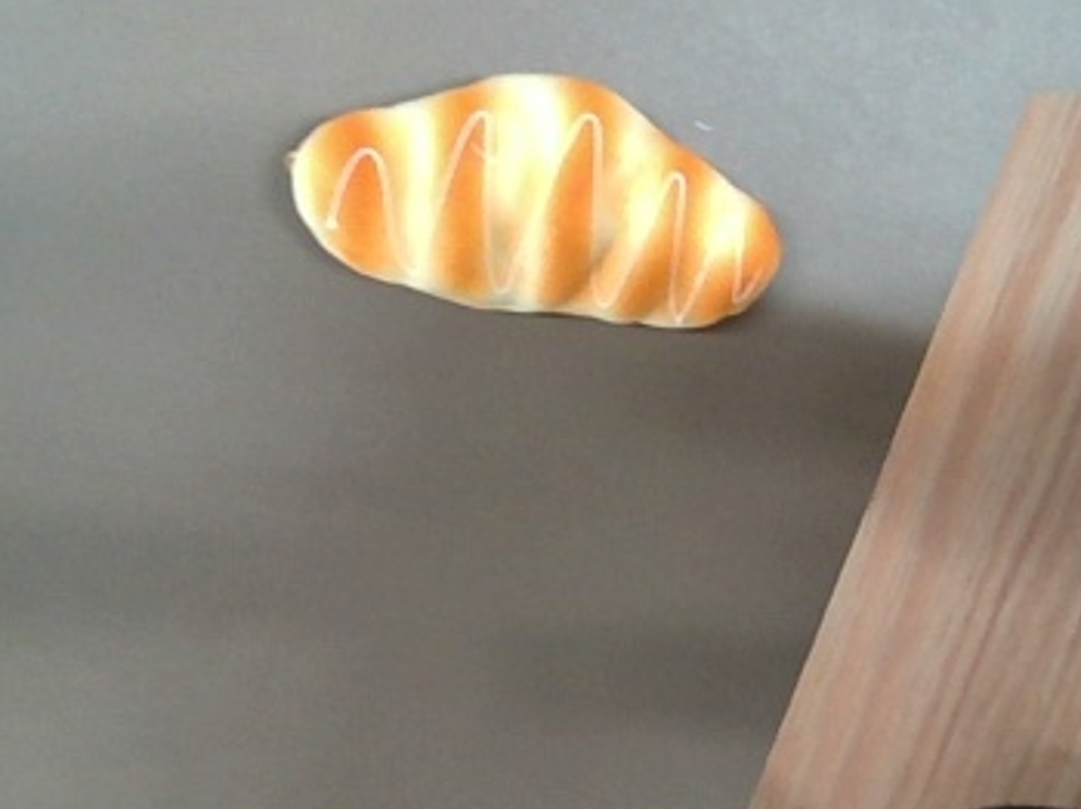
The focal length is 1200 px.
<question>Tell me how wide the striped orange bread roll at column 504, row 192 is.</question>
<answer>Looks like 0.059 metres.</answer>
